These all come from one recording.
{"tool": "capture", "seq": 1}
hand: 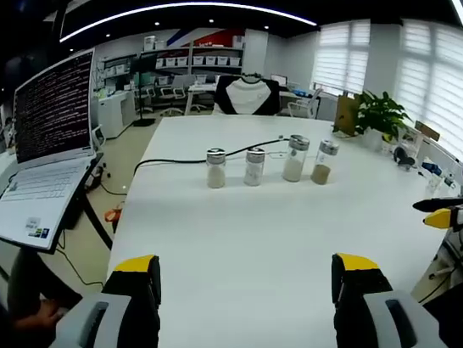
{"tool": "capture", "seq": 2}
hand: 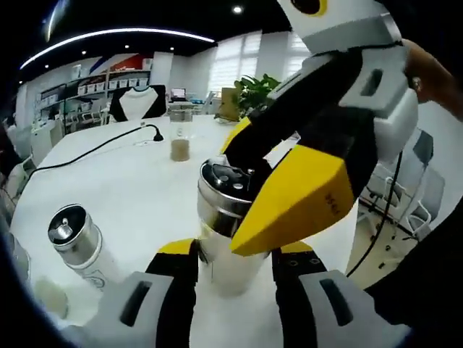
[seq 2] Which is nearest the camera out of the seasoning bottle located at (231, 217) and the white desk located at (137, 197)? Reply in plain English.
In the comparison between the seasoning bottle located at (231, 217) and the white desk located at (137, 197), the closer to the camera is the seasoning bottle.
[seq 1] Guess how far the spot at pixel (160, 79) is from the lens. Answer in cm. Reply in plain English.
The estimated depth of the spot at pixel (160, 79) from the camera is 408.9 cm.
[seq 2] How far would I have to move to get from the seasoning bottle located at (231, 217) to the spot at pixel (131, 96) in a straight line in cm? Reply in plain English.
distance from the seasoning bottle located at (231, 217) to the spot at pixel (131, 96) is roughly 126.2 cm
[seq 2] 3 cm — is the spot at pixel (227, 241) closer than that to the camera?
nope
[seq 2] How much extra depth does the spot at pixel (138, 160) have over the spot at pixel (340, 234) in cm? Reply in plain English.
The depth of the spot at pixel (138, 160) exceeds that of the spot at pixel (340, 234) by 13.0 cm.
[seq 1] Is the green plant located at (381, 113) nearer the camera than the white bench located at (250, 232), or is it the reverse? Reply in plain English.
Between the green plant located at (381, 113) and the white bench located at (250, 232), the one more in the foreground is the white bench.
